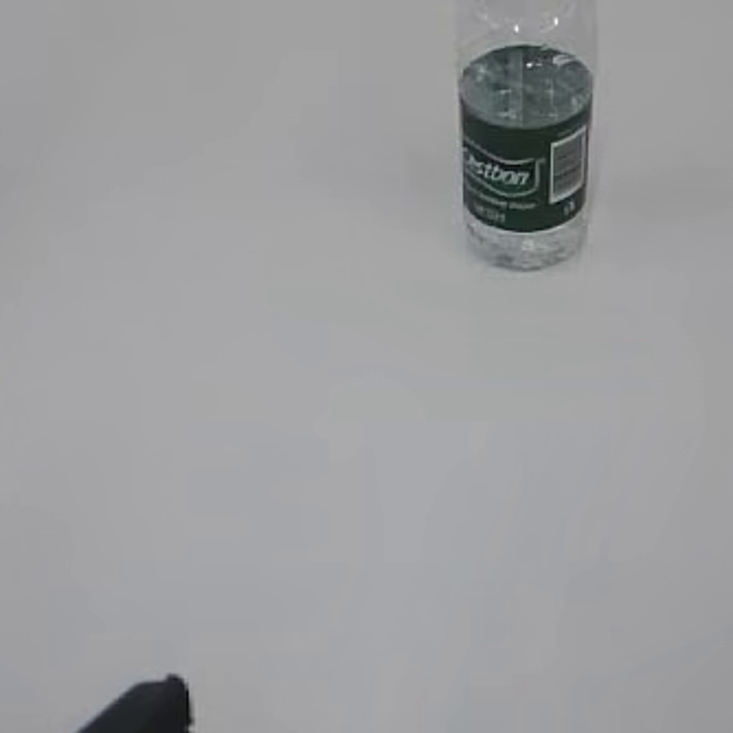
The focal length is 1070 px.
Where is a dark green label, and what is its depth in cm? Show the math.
Pixel: (525, 174)
Opposite edges: (464, 167), (587, 167)
Apparent size = 587 − 464 = 123 px
Real size ≈ 5.4 cm
Distance from the camera = focal length × real size ÷ apparent size = 1070 × 5.4 ÷ 123 = 47.0 cm
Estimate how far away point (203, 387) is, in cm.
46.8
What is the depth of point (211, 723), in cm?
37.1
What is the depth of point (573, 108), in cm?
44.9
